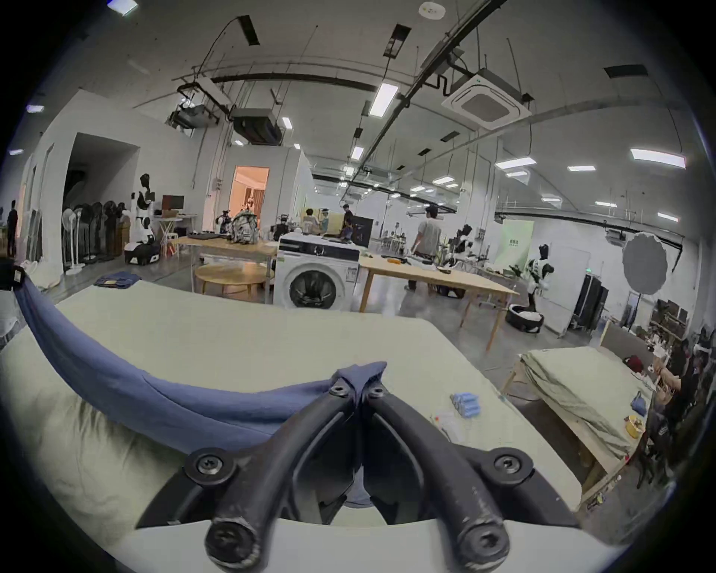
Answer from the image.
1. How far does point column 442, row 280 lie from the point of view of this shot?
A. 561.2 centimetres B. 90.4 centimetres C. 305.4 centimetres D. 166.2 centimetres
D.
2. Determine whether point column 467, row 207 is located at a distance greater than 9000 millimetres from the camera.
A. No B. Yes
A.
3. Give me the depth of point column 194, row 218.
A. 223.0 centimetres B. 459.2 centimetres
B.
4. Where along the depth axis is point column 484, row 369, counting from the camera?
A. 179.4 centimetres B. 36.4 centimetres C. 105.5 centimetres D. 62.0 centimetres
A.
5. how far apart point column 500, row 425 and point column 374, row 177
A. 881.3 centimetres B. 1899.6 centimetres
A.
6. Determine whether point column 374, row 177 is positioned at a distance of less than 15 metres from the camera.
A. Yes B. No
A.
